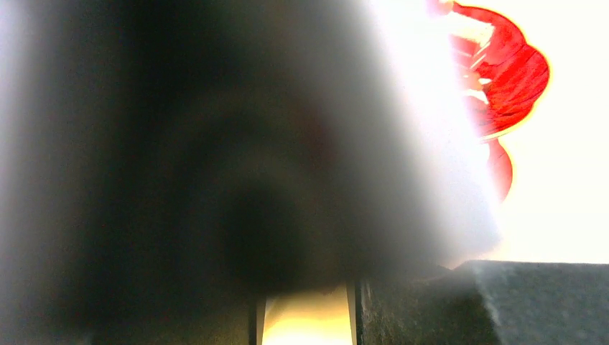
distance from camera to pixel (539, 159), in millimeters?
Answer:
344 mm
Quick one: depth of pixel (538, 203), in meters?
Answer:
0.311 m
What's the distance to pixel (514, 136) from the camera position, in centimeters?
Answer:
36.6 cm
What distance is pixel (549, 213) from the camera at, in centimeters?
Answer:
30.4 cm
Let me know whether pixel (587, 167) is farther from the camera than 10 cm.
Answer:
yes
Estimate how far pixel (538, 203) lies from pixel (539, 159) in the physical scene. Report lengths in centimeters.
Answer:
6.3 cm
